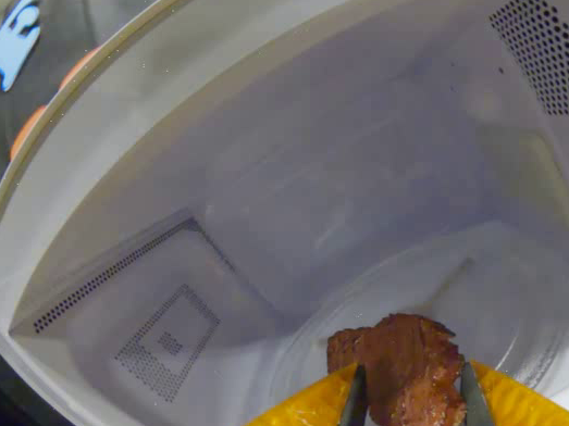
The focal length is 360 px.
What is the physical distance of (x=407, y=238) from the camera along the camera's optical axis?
1.328 feet

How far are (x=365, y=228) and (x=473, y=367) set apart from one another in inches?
12.46

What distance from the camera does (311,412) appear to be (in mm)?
93

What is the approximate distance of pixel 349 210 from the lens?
1.366 feet

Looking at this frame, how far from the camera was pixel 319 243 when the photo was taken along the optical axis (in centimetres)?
42.8

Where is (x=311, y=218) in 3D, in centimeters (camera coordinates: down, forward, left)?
(0.8, 42.3, -3.3)

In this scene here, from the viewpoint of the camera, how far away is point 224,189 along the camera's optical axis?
1.365ft

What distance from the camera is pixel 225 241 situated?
427 mm

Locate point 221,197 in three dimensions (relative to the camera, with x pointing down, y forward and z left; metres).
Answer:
(-0.022, 0.419, 0.078)

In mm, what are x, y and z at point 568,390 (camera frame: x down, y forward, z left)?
(98, 103, -125)

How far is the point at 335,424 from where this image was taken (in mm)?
85

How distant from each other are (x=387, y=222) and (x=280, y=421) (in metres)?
0.354

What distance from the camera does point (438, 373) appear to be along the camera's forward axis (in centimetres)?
10.5

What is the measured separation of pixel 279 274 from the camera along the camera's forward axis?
17.17 inches
